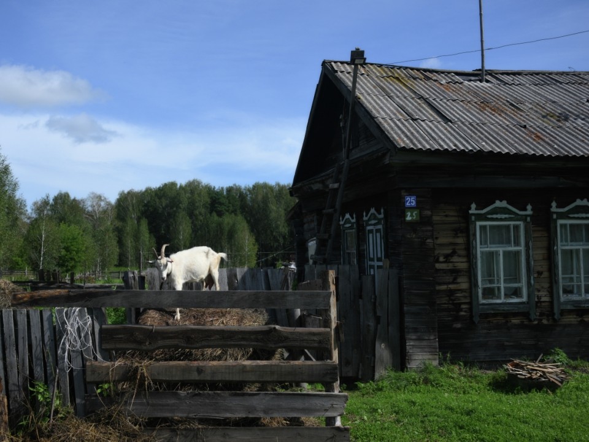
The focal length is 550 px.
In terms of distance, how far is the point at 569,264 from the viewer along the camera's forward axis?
31.1 feet

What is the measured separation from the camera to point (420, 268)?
8484 mm

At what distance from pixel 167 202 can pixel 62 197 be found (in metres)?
13.4

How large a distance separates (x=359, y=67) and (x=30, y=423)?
962 cm

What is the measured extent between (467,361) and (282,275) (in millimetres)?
3459

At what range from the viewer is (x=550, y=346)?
30.0 ft

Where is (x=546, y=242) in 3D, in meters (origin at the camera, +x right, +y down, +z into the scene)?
(4.23, 0.35, 9.27)

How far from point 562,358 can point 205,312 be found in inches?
227

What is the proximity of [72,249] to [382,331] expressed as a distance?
5401cm

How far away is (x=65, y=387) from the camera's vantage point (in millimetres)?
4965

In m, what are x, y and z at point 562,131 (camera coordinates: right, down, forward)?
(4.74, -1.59, 9.80)

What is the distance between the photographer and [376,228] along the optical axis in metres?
10.4

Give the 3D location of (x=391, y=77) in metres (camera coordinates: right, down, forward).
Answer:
(2.08, -3.06, 11.84)

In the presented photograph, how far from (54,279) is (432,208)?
77.8ft

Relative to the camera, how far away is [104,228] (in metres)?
63.1

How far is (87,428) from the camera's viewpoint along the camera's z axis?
15.7ft

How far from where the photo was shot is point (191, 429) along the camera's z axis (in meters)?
4.93

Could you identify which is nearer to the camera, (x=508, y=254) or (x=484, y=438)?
(x=484, y=438)

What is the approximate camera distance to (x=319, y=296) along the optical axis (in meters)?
5.18

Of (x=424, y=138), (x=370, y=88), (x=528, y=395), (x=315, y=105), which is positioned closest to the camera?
(x=528, y=395)

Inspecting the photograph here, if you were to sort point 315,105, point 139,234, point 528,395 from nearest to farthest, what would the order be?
point 528,395, point 315,105, point 139,234

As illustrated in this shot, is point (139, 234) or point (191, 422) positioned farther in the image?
point (139, 234)
